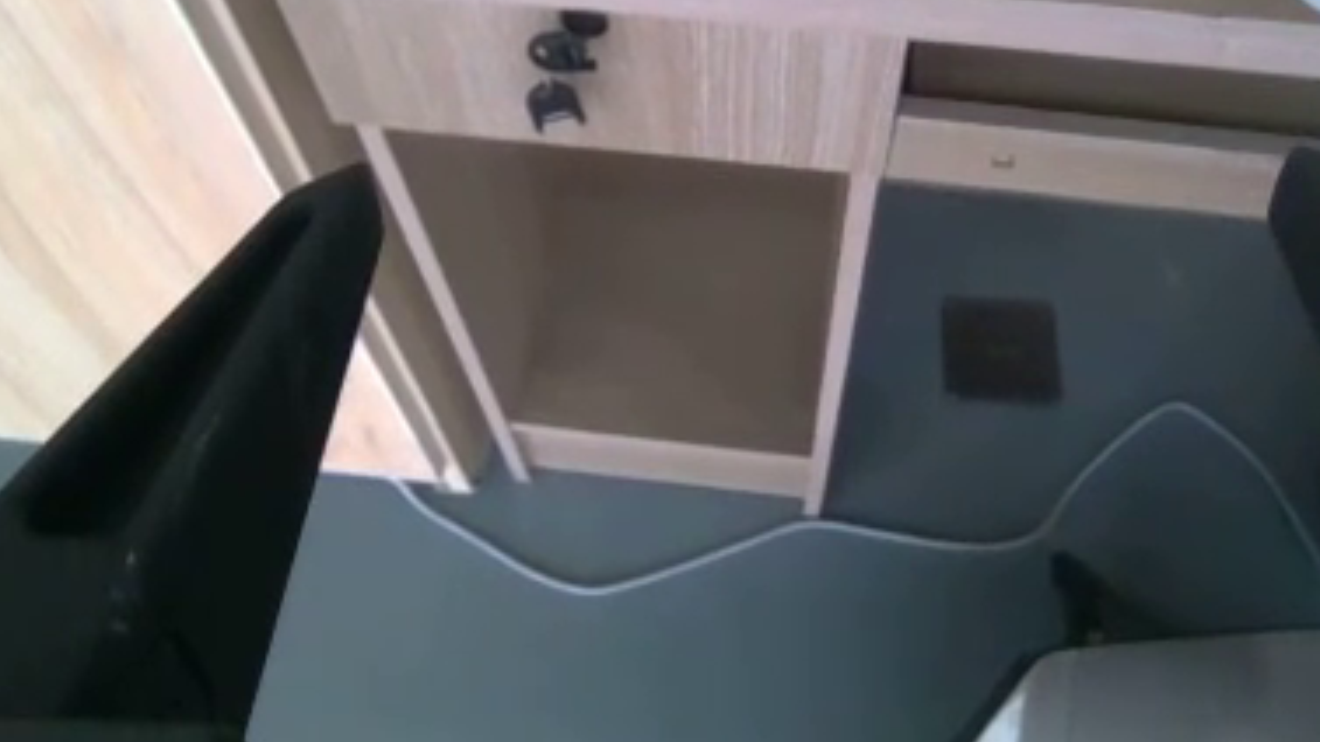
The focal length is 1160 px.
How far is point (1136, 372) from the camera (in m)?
1.14
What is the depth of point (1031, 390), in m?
1.14
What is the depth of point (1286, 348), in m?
1.16
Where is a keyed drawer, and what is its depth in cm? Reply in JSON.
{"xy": [740, 96], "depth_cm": 55.0}
